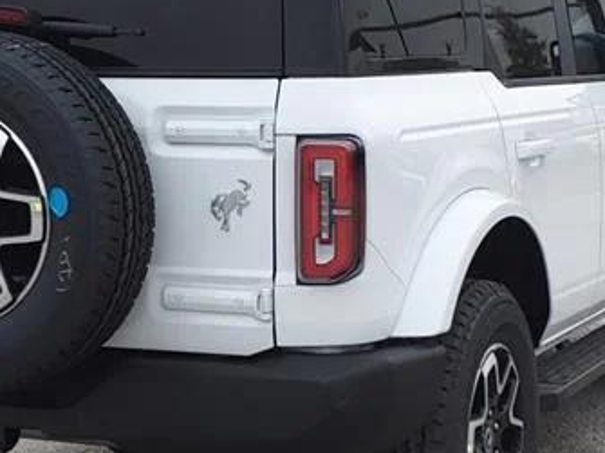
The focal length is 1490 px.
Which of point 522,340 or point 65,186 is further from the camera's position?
point 522,340

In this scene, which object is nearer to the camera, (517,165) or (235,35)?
(235,35)

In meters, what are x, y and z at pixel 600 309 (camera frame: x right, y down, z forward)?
(1.05, 0.29, 5.29)

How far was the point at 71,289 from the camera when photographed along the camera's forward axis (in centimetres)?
336

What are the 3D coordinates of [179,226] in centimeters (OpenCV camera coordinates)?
(-30, 0, 362)

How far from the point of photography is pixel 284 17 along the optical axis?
3.60 m

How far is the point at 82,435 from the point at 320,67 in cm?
108

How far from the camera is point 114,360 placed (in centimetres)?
365

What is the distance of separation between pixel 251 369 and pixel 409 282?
0.46 meters

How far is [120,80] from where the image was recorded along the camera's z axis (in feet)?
12.1

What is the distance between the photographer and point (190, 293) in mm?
3613

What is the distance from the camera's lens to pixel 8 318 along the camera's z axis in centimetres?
342

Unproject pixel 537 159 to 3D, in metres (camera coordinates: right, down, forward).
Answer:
(0.70, -0.20, 4.48)

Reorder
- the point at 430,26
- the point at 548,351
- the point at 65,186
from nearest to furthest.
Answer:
the point at 65,186 → the point at 430,26 → the point at 548,351

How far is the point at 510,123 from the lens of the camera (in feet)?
14.2

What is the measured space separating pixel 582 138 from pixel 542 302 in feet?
2.11

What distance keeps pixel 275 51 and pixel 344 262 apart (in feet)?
1.77

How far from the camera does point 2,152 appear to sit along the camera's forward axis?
340cm

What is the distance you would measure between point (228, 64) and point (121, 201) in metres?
0.47

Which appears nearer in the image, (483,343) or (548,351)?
(483,343)

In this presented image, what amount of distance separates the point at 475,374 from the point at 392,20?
942 millimetres

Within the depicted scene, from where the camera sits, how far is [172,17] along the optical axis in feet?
12.1

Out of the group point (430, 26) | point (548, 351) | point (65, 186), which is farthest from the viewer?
point (548, 351)
